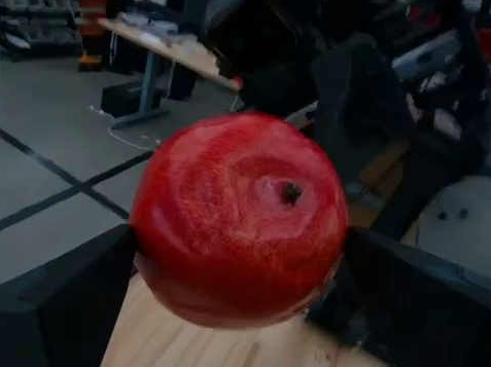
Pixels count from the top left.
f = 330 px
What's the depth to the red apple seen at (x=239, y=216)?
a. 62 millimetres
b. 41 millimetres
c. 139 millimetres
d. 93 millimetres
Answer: d.
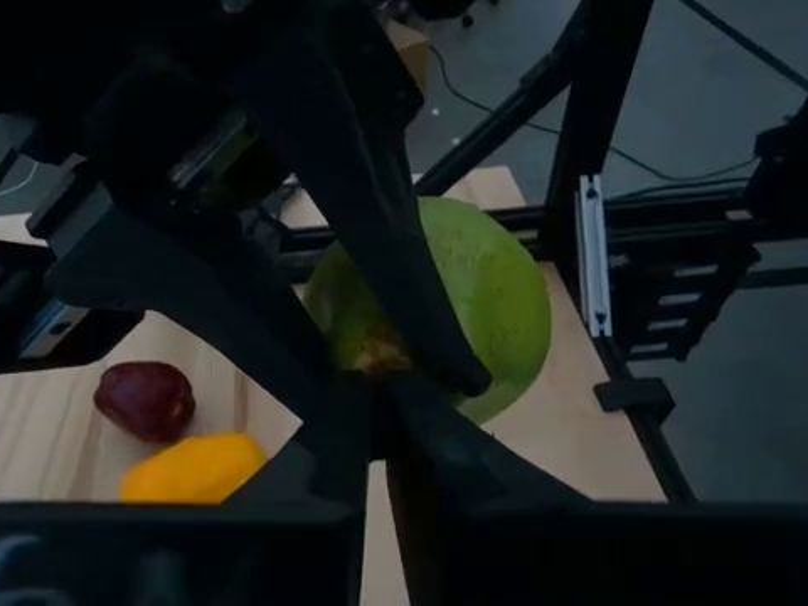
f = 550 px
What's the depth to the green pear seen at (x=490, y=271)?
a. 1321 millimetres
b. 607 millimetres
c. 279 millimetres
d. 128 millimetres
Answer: d.
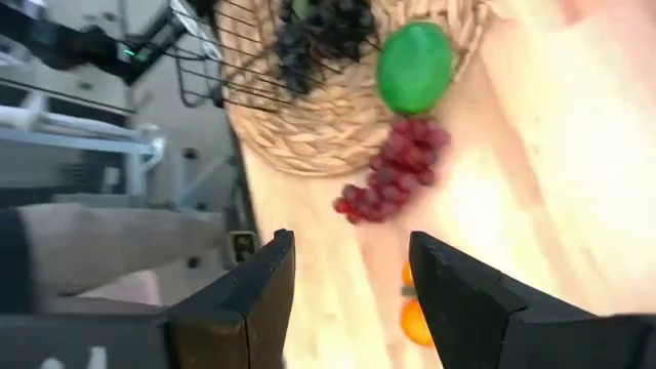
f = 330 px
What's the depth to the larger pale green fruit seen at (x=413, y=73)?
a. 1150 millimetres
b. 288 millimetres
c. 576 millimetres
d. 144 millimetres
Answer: b.
